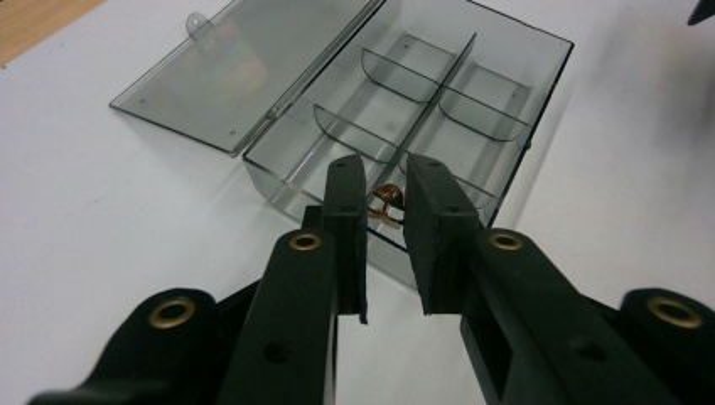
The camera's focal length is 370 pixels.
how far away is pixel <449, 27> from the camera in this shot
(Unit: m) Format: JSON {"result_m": 0.267}
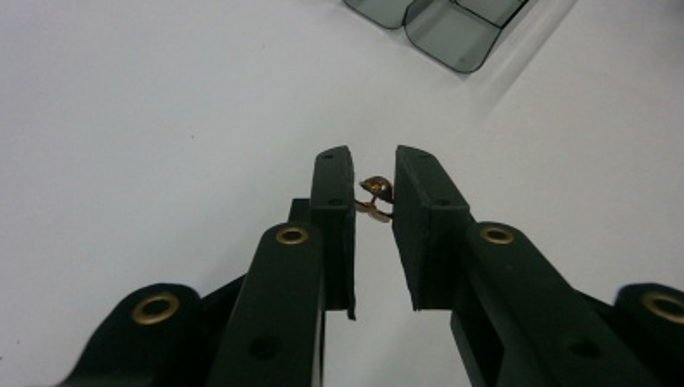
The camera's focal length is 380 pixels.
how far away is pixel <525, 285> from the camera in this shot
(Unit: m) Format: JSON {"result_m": 0.063}
